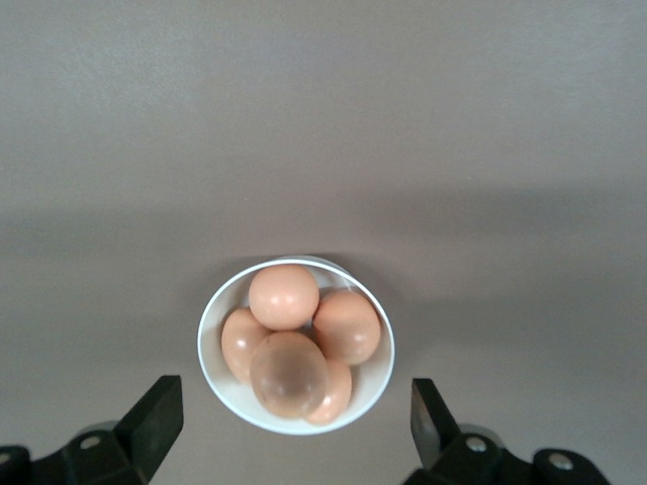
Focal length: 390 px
jaw tips to the bowl at pixel (218, 373) forward along the gripper's pointing direction = 87 mm
the bowl at pixel (218, 373) left/right from fingers = left by 58 mm
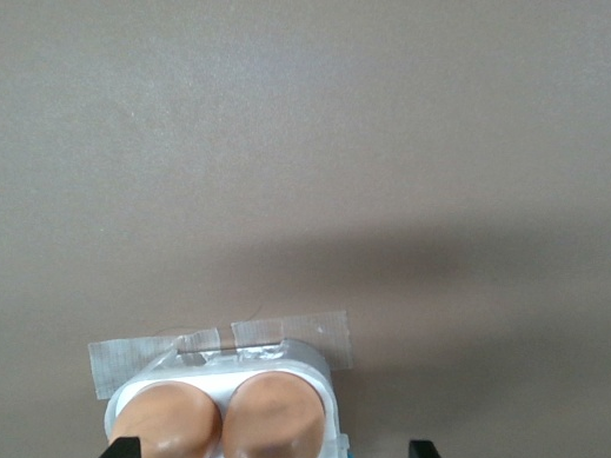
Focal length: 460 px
jaw tips to the carton at pixel (327, 378) forward along the gripper's pointing direction = 58 mm
the carton at pixel (327, 378) left/right from fingers = right by 20 mm
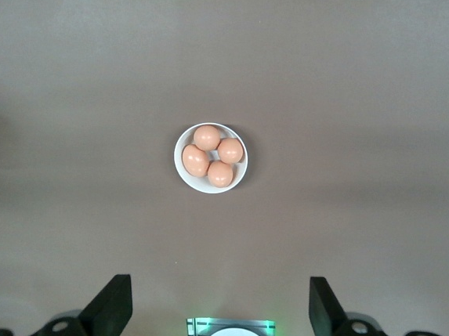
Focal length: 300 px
jaw tips to the bowl at pixel (211, 157) forward along the gripper's pointing direction = 364 mm
the bowl at pixel (211, 157) left/right from fingers = left by 41 mm
